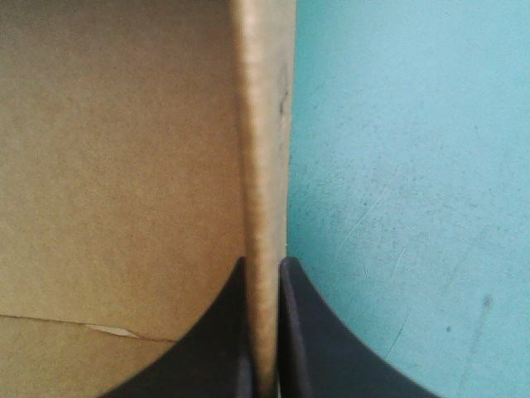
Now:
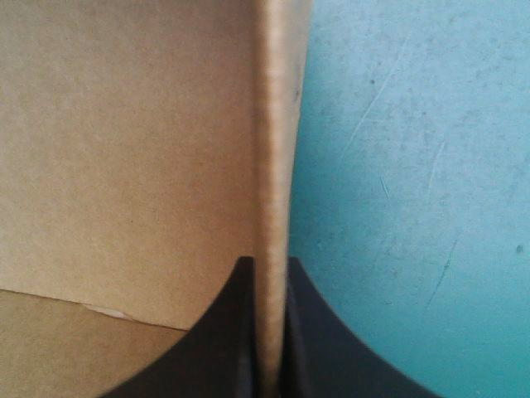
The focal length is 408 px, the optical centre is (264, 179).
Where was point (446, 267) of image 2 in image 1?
[399, 332]
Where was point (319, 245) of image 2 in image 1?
hidden
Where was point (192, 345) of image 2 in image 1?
on the gripper
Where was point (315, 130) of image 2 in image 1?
[326, 226]
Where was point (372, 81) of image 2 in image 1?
[365, 204]
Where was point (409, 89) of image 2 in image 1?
[386, 213]
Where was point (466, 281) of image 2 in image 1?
[412, 345]
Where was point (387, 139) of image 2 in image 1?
[370, 240]
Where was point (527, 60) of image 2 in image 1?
[457, 209]
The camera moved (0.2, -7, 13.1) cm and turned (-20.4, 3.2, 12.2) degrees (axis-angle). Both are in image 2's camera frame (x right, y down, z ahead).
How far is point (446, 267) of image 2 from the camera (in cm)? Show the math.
In image 1: (399, 332)
Lens distortion: small
Without the rotation = (399, 332) rotated by (20.4, -3.2, -12.2) degrees = (380, 153)
Disparity in y = 153 − 267 = -114 px
Pixels from centre = 153 − 179 = -26 px
Depth = (focal length × move down − pixels from centre × move ahead) ÷ disparity = (408 × (-7) − (-26) × 13.1) ÷ (-114) = (-2856 − (-340.6)) ÷ (-114) = -2515.4 ÷ (-114) = 22.1 cm
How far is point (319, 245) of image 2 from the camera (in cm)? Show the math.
In image 1: hidden, so can't triangulate
Estimated depth ≈ 23.0 cm
